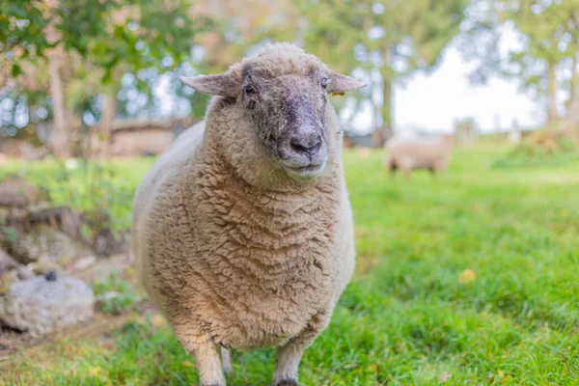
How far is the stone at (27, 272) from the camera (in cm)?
360.2
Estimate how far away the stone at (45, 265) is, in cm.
372.2
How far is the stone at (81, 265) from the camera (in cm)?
427.0
